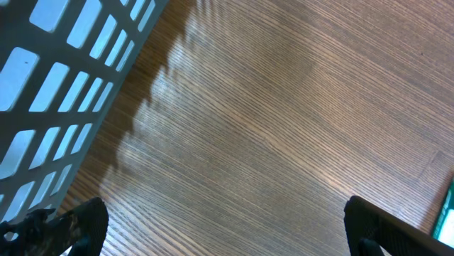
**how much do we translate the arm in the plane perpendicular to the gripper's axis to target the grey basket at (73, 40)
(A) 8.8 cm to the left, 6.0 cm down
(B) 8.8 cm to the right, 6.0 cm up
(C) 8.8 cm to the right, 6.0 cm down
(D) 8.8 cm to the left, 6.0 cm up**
D

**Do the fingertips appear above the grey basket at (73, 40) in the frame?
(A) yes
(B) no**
B

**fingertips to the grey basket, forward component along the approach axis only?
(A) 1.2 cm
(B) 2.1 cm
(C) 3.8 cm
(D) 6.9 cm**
D

